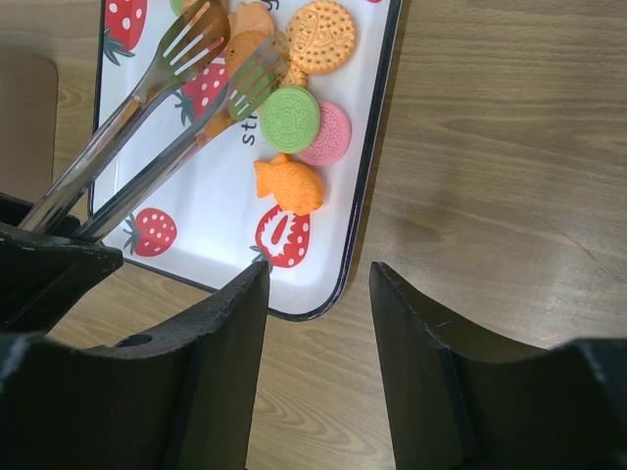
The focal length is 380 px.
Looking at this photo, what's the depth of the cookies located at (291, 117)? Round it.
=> 0.26 meters.
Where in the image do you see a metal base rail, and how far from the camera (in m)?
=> Metal base rail not found.
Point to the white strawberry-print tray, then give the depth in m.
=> (336, 206), 0.27 meters
